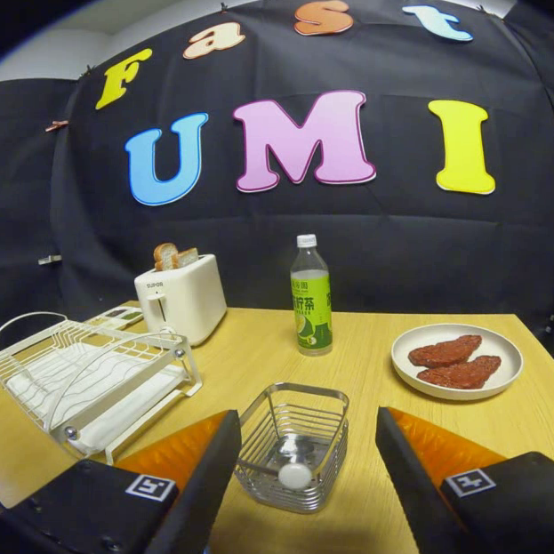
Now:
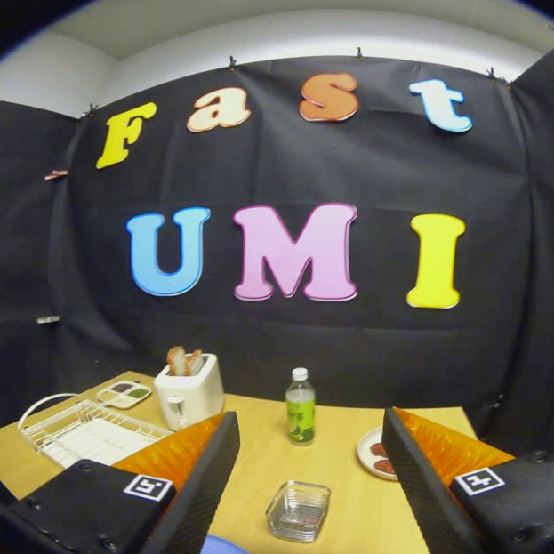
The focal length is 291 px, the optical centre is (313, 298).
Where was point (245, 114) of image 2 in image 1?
[240, 37]
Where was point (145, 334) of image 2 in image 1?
[145, 254]
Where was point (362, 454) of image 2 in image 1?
[398, 361]
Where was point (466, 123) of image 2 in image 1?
[466, 35]
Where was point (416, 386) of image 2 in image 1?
[458, 289]
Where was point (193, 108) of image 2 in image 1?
[188, 43]
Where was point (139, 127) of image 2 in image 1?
[136, 68]
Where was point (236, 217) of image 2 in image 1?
[236, 113]
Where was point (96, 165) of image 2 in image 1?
[95, 107]
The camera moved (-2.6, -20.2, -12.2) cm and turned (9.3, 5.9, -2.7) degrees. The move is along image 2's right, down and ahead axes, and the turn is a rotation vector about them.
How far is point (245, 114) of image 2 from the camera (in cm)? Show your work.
Match in image 1: (240, 37)
Lens distortion: too large to triangulate
Depth ~ 75.6 cm
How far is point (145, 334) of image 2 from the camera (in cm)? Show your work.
Match in image 1: (145, 254)
Lens distortion: too large to triangulate
Depth ~ 89.0 cm
